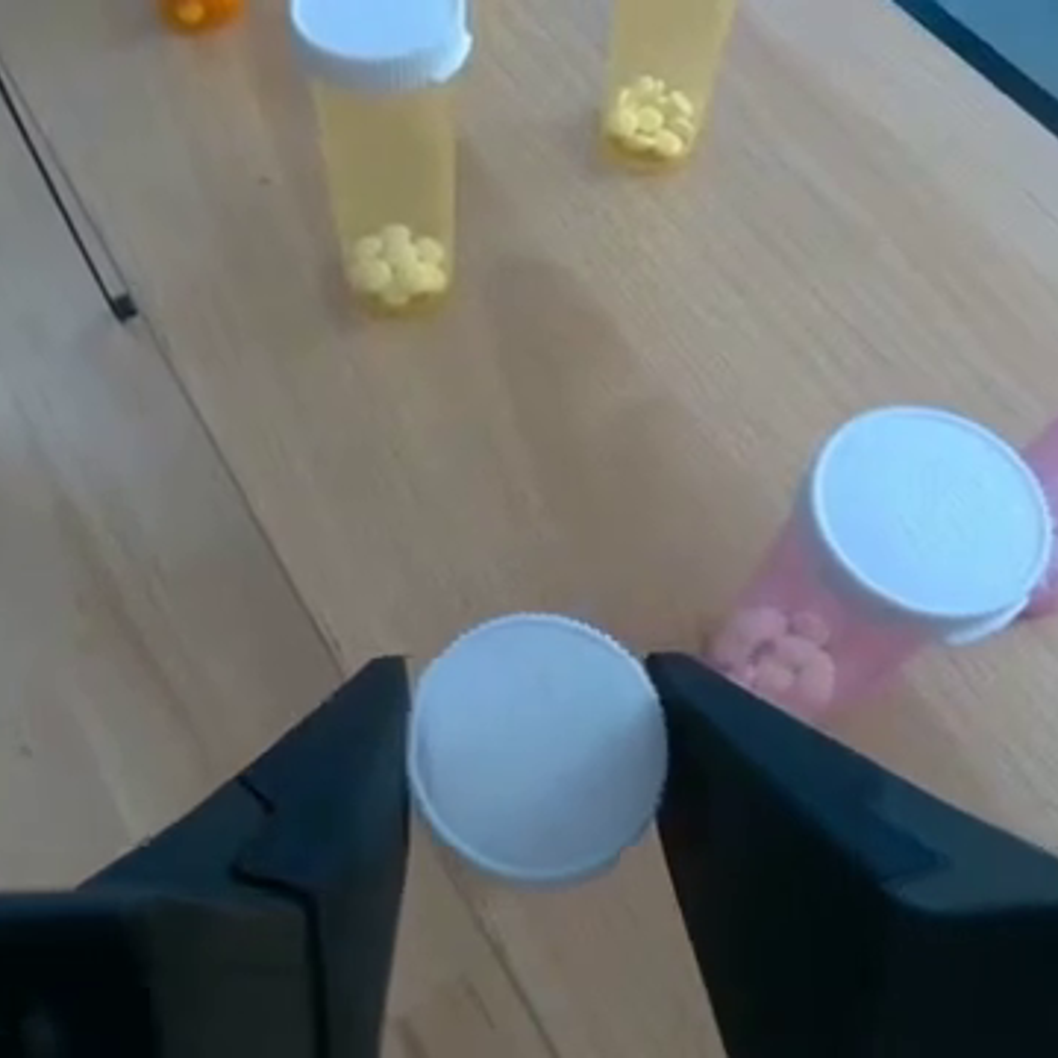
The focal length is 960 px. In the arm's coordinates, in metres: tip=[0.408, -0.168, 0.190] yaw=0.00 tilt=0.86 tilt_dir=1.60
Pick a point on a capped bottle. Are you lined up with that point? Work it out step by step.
Capped bottle: pixel (542, 745)
Where the gripper would land, going straight down: (542, 691)
Error right in the picture ≈ -0.001 m
Error up in the picture ≈ -0.010 m
Picture right, in the arm's axes = (cos(yaw), sin(yaw)) = (cos(0.00), sin(0.00)) = (1.000, 0.000)
Picture up, in the arm's axes = (-sin(yaw), cos(yaw)) = (0.000, 1.000)
Move = error right · picture right + error up · picture up = -0.001 · (1.000, 0.000) + (-0.010) · (0.000, 1.000) = (-0.001, -0.010) m
Goal = tip + move = (0.408, -0.168) + (-0.001, -0.010) = (0.407, -0.178) m
Length of the move = √((-0.001)² + (-0.010)²) = 0.010 m
Lined up (within 0.02 m)? 0.010 < 0.02, so yes
